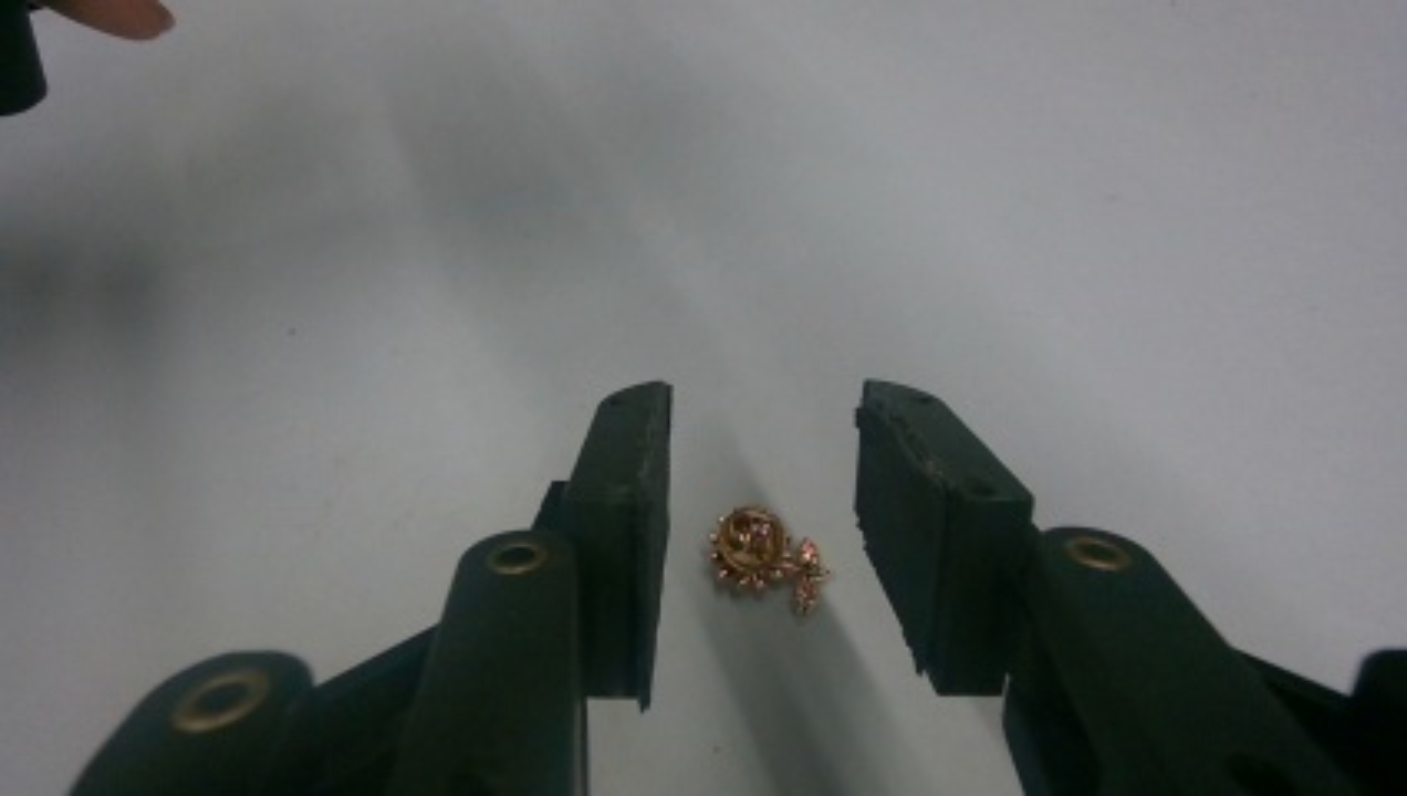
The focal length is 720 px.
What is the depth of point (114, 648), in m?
0.131
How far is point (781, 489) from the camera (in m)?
0.138
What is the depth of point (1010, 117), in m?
0.190
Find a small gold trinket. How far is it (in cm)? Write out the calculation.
Pixel: (764, 555)
Opposite edges: (712, 539), (823, 576)
Size in pixels = √((823 − 712)² + (576 − 539)²) = 117 px
Real size ≈ 2.1 cm
Distance from the camera = focal length × real size ÷ size in pixels = 720 × 2.1 ÷ 117 = 12.9 cm
